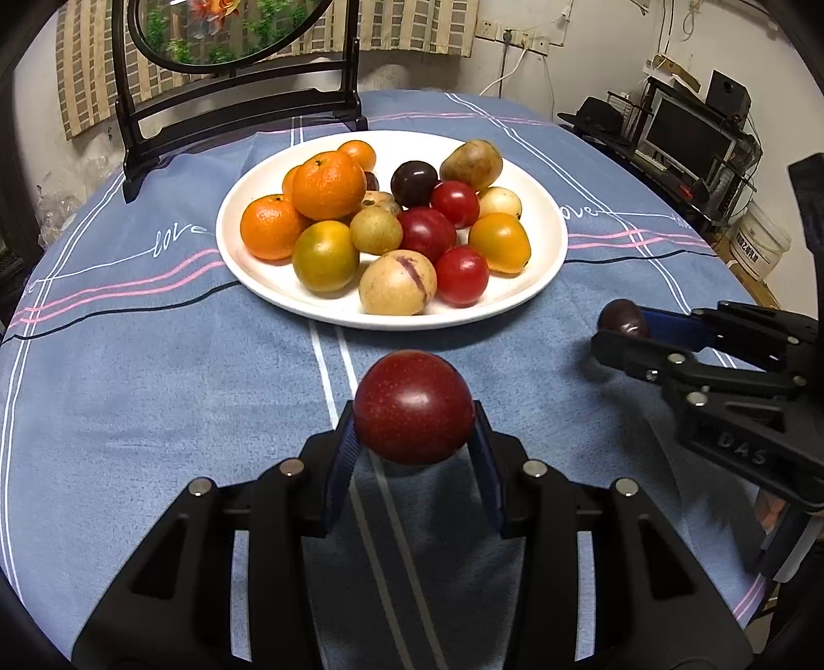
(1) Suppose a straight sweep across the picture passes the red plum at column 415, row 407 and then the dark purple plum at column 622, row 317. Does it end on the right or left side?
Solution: right
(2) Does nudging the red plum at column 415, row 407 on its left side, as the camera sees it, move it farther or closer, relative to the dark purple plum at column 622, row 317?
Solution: closer
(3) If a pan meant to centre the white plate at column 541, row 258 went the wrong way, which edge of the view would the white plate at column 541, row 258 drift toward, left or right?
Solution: right
